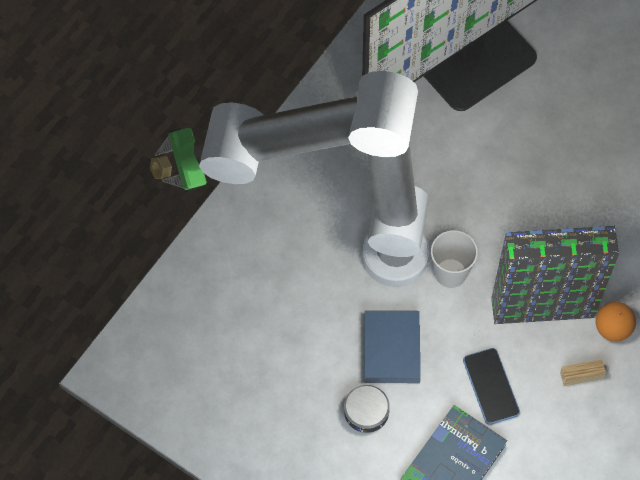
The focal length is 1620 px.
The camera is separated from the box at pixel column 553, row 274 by 9.5 ft.
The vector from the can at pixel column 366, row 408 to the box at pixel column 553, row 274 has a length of 1.4 ft.
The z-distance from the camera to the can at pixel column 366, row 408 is 9.8 ft.
